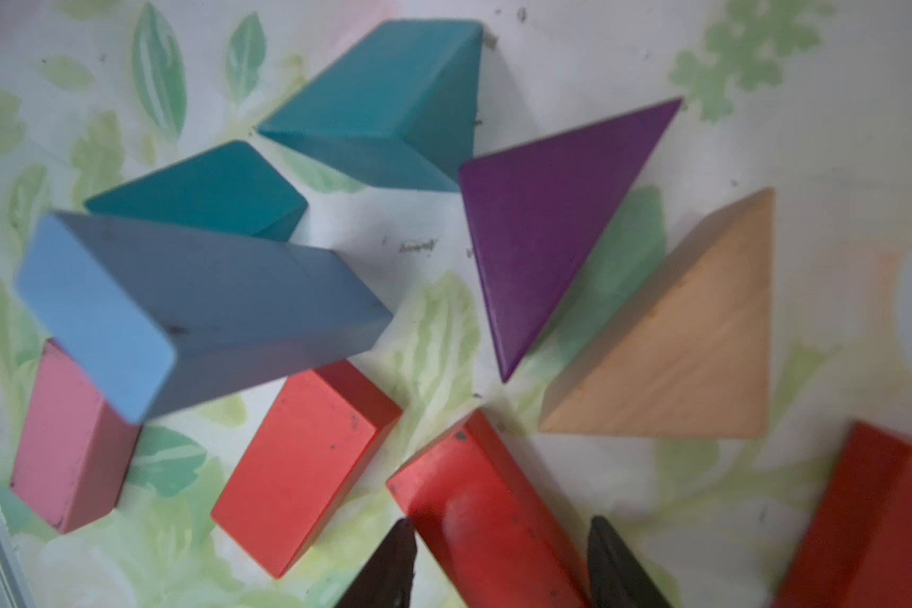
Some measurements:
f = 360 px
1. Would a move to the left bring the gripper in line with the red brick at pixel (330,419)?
Yes.
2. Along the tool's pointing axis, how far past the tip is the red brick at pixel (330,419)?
16mm ahead.
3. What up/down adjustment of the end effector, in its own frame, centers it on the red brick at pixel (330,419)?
The gripper should go 22mm up.
